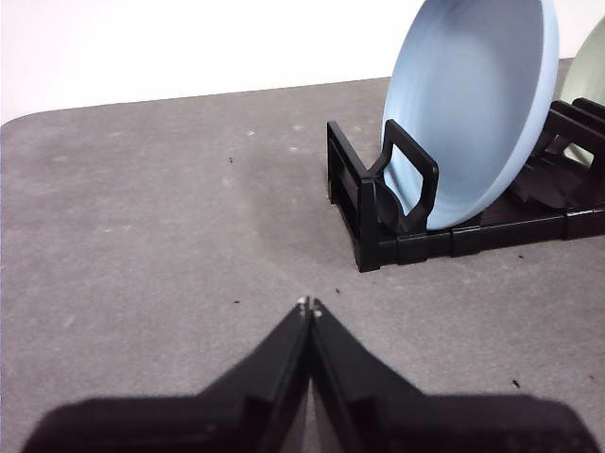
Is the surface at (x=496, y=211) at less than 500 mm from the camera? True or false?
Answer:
True
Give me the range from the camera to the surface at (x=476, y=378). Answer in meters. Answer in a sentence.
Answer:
Looking through the camera, the surface at (x=476, y=378) is about 0.241 m away.
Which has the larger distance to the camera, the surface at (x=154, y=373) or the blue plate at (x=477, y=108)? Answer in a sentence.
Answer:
Of the surface at (x=154, y=373) and the blue plate at (x=477, y=108), the more distant from the viewpoint is the blue plate at (x=477, y=108).
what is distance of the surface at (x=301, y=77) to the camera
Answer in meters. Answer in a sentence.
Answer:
The surface at (x=301, y=77) sits 0.735 m from the camera.
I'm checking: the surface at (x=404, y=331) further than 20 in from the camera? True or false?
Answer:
False
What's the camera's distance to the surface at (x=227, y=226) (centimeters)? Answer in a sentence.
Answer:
In camera coordinates, the surface at (x=227, y=226) has a depth of 37.9 cm.
